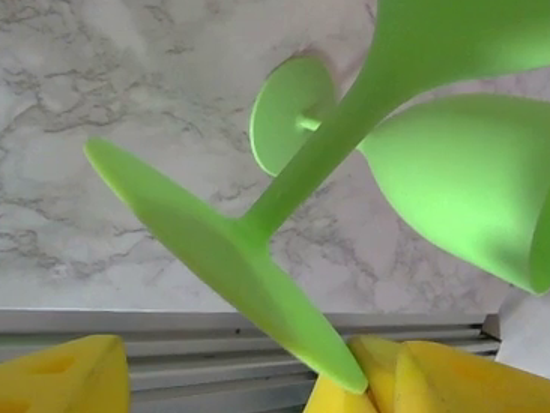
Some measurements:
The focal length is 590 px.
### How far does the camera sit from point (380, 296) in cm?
Its depth is about 51.7 cm.

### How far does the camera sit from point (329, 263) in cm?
Its depth is about 44.3 cm.

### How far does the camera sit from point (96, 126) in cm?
Its depth is about 26.6 cm.

